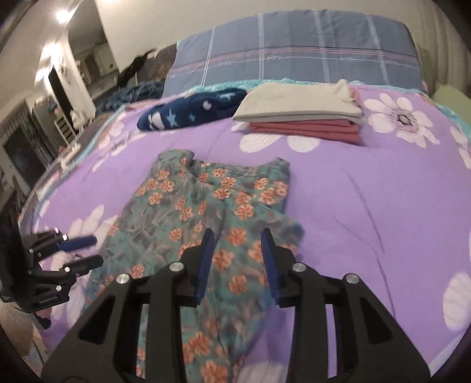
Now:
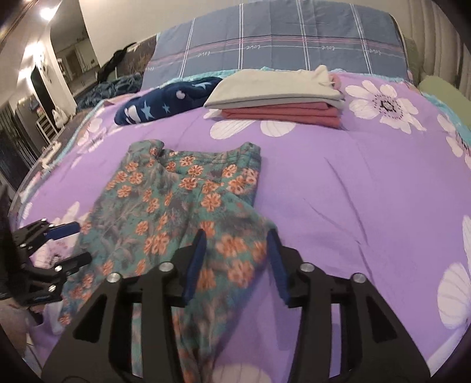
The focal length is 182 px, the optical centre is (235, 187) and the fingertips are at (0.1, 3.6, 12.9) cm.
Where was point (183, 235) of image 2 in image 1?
[219, 242]
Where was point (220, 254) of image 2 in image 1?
[252, 260]
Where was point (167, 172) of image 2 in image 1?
[200, 182]
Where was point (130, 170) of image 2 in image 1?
[161, 178]
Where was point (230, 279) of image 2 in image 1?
[260, 283]
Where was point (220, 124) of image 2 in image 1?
[248, 137]
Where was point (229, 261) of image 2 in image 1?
[260, 266]
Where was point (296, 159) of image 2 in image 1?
[322, 174]
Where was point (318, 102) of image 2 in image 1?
[340, 119]
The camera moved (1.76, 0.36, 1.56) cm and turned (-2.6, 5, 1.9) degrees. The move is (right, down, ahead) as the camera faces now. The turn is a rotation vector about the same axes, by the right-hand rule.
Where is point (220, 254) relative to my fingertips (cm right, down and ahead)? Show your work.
In image 1: (252, 260)
Lens distortion: too large to triangulate
Depth ≈ 12.8 cm
Right of the camera ≈ -1.1 cm
Down from the camera ≈ 5.0 cm
From the fingertips = (right, down, depth) − fingertips = (-1.1, 5.0, 12.8) − (0.1, 3.6, 12.9) = (-1.2, 1.4, -0.1) cm
Is that point where the fingertips would close? maybe
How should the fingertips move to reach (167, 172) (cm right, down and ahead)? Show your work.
In image 1: (200, 182)
Lens distortion: too large to triangulate
Depth ≈ 21.1 cm
Right of the camera ≈ -8.3 cm
Down from the camera ≈ -1.9 cm
From the fingertips = (right, down, depth) − fingertips = (-8.3, -1.9, 21.1) − (0.1, 3.6, 12.9) = (-8.4, -5.5, 8.2) cm
Is that point where the fingertips would close? no
